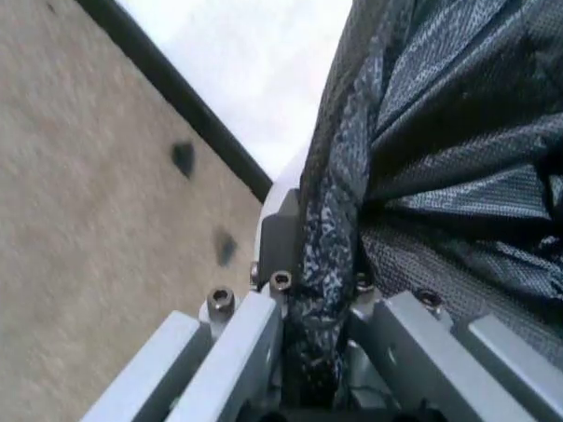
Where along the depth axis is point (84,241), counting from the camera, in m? 0.371 metres
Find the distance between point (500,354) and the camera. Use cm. 7.2 centimetres
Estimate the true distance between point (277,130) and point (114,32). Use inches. 10.0 inches
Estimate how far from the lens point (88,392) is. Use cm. 35.6 centimetres
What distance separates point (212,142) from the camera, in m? 0.525 metres
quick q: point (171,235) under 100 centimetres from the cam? Yes
